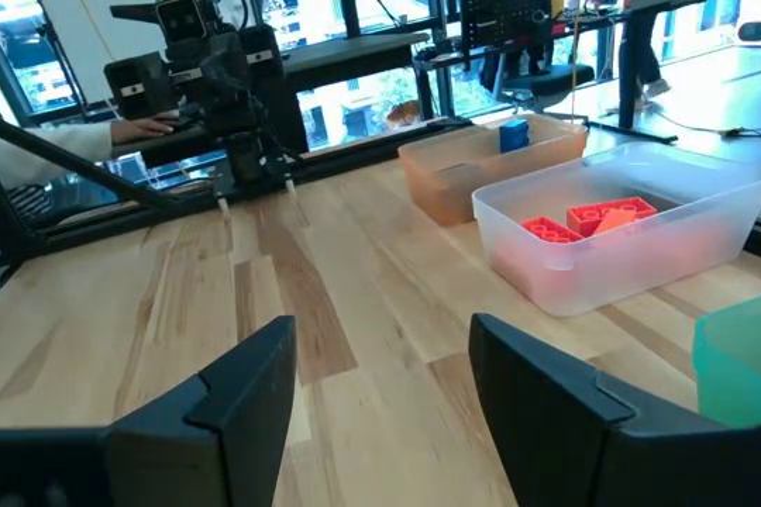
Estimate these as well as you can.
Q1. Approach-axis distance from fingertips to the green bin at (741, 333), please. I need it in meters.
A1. 0.095 m or so.

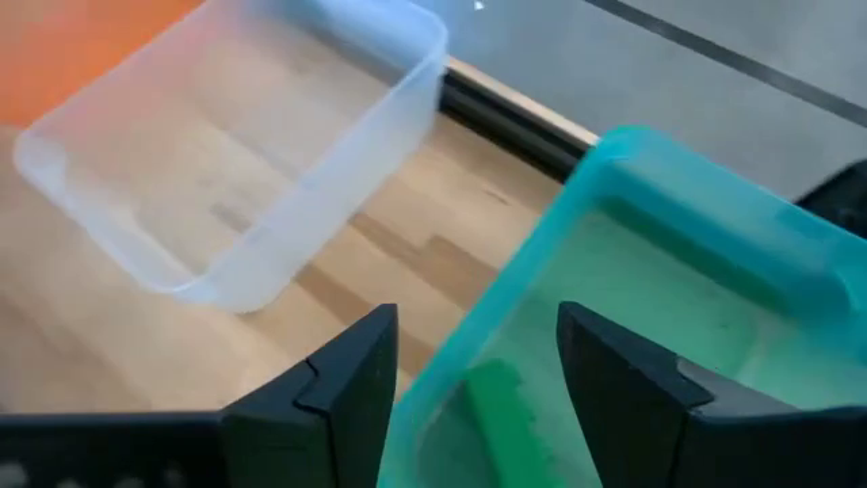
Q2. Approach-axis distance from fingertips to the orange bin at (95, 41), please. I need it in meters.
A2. 0.208 m or so.

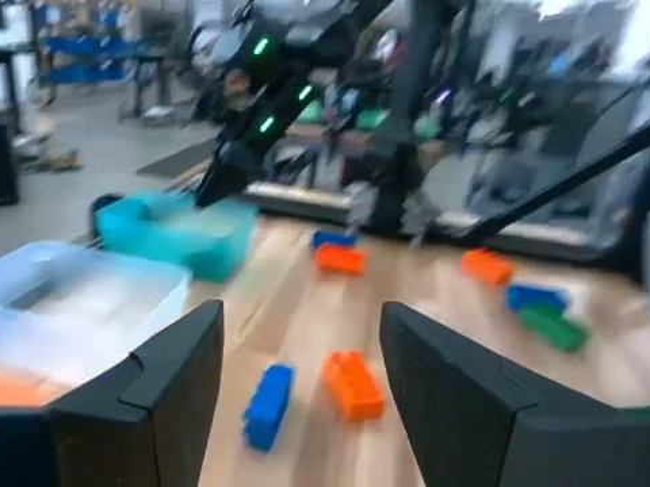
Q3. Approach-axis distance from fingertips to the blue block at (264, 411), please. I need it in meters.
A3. 0.166 m or so.

